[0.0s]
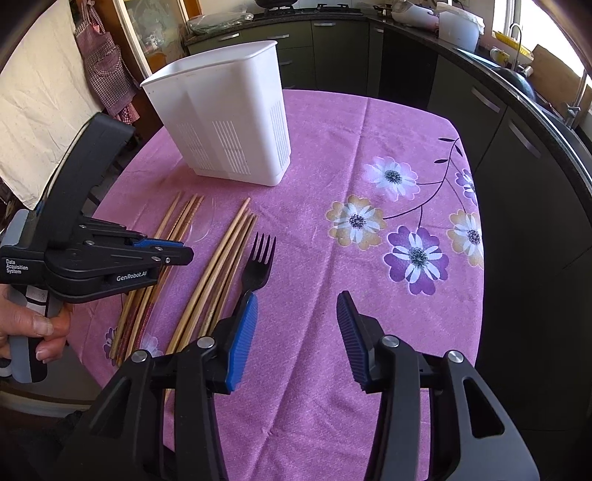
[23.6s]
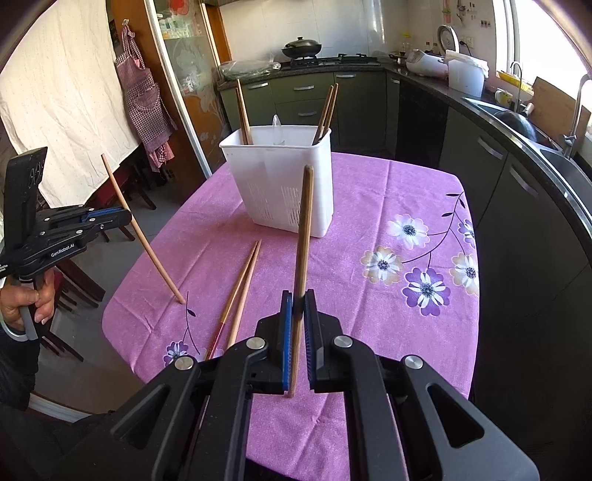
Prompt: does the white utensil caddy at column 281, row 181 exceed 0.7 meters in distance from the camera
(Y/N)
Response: N

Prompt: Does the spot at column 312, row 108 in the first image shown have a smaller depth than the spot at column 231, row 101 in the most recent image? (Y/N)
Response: Y

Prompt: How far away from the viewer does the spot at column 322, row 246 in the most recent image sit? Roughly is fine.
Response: 0.34 meters

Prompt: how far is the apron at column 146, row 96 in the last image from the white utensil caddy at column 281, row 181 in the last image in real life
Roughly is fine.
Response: 1.25 meters

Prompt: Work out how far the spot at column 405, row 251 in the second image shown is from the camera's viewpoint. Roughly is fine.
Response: 0.31 meters

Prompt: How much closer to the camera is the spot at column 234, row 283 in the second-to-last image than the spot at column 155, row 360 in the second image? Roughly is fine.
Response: 0.04 meters

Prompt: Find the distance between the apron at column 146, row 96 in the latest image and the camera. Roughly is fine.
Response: 0.87 meters

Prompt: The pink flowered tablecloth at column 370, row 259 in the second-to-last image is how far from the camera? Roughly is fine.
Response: 0.21 meters

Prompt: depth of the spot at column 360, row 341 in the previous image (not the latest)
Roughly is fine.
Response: 0.08 meters

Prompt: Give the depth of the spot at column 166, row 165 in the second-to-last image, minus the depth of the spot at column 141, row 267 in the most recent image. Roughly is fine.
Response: -0.06 meters

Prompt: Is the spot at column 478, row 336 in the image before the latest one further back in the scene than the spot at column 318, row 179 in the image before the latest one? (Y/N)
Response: N

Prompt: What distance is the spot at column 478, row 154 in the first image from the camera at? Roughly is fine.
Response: 0.49 meters

